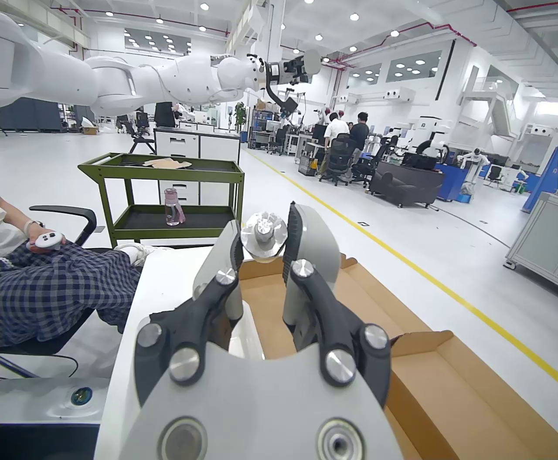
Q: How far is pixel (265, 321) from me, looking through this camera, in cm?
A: 48.6 cm
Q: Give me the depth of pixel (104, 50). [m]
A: 5.384 m
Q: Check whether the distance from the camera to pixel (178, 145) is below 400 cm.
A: Yes
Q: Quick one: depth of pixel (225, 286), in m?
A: 0.084 m
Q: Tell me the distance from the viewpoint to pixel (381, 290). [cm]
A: 61.6 cm
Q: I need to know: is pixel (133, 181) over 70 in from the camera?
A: Yes
